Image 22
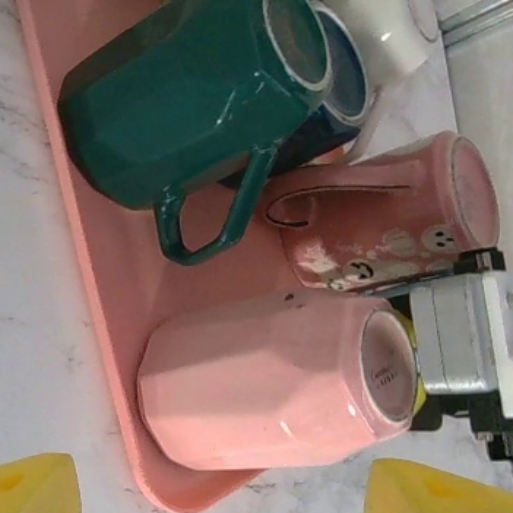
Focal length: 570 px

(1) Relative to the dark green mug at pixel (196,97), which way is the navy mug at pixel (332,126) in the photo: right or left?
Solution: right
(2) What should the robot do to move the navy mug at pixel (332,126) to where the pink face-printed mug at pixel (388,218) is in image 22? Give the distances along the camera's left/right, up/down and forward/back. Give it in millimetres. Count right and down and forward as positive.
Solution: (40, 44, 35)
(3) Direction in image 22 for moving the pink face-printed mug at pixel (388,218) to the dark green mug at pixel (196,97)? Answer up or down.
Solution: up
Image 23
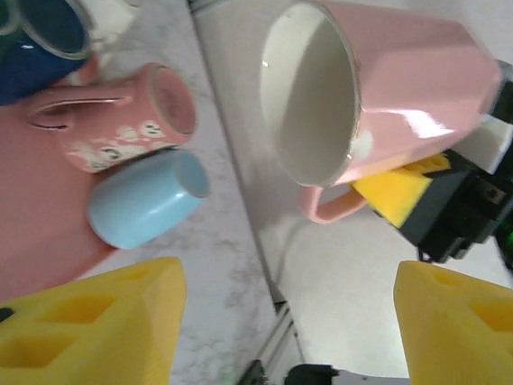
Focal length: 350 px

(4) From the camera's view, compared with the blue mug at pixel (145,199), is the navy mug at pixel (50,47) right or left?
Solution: left
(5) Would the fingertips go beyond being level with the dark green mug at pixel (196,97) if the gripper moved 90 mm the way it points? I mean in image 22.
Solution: no
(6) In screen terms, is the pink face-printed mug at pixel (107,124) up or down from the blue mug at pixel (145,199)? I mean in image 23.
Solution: up
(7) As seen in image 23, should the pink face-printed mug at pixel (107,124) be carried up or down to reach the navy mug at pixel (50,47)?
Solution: up
